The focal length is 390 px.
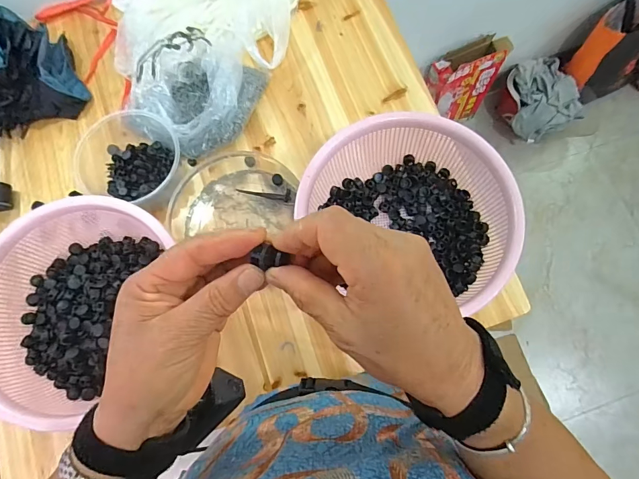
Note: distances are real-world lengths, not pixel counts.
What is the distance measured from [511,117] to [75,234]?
4.359 ft

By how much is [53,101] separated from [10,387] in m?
0.45

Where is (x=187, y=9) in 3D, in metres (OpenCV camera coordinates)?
(-0.207, -0.362, 0.635)

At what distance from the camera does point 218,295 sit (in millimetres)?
226

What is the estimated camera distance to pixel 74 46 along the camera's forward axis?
2.372 ft

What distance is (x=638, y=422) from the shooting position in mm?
1162

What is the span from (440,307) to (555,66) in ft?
4.81

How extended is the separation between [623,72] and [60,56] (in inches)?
62.16

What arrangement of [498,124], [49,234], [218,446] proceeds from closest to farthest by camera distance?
[218,446] < [49,234] < [498,124]

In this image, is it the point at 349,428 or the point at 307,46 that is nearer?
the point at 349,428

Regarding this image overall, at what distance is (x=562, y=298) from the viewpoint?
4.183 ft

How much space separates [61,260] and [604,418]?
1499 millimetres

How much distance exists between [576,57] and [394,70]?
3.421ft

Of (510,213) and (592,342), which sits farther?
(592,342)

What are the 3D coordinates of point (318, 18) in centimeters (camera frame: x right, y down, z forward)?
(0.1, -39.0, 70.4)

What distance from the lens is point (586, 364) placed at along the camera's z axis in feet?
4.05

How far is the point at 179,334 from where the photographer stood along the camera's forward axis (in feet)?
0.72

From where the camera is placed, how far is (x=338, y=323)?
7.85 inches

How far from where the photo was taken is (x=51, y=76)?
0.66 metres

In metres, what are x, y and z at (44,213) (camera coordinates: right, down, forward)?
(-0.356, -0.033, 0.525)

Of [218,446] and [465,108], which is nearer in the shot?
[218,446]

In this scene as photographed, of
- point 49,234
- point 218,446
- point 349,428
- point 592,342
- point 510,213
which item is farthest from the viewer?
point 592,342

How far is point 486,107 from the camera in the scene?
143.4 cm
